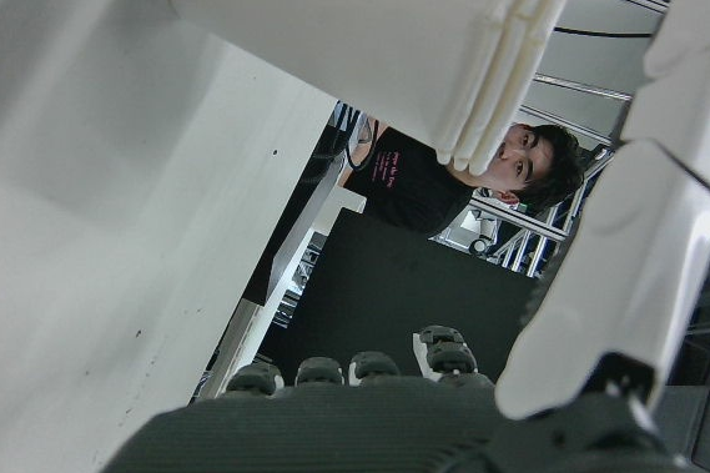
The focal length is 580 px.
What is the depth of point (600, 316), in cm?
7.7
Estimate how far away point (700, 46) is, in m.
0.08
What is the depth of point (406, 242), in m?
0.64
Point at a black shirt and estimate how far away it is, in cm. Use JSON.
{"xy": [409, 190], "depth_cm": 140.8}
